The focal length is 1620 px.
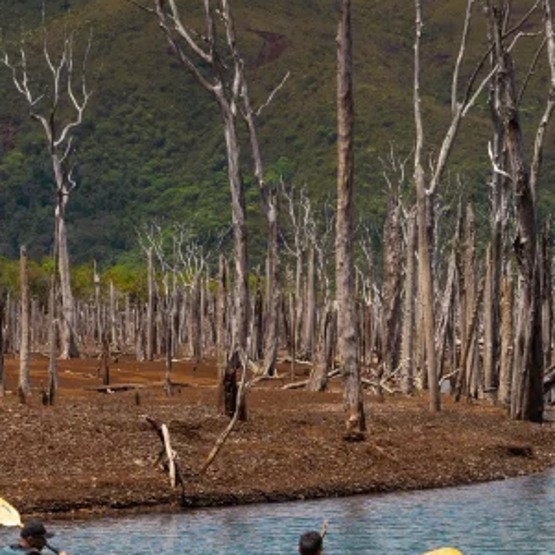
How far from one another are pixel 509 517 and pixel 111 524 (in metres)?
6.35

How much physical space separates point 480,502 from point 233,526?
512 centimetres

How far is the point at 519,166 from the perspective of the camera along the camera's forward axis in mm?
37861

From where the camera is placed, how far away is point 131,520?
25052mm

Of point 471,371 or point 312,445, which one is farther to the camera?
point 471,371

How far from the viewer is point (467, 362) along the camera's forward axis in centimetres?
4606

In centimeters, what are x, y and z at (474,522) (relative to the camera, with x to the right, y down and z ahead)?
(307, 381, 2493)

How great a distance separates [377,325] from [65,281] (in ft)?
45.2

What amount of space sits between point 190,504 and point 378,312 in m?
29.9

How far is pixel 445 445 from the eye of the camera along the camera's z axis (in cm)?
3313

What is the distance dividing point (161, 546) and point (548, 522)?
21.2ft

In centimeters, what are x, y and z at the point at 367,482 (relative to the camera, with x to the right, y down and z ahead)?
(164, 373, 2928)

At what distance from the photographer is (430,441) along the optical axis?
3339cm

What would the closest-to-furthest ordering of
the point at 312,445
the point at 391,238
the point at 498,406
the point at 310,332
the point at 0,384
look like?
the point at 312,445, the point at 0,384, the point at 498,406, the point at 391,238, the point at 310,332

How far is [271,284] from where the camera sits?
46.8 meters

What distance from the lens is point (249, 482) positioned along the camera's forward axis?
2818cm

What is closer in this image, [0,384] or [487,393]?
[0,384]

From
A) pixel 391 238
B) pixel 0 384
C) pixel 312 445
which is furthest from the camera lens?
pixel 391 238

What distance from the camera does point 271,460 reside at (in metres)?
29.7

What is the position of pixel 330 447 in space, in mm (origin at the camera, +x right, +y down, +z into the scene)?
(1036, 3291, 31266)

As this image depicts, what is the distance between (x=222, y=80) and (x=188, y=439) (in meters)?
9.09

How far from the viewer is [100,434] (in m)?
29.8
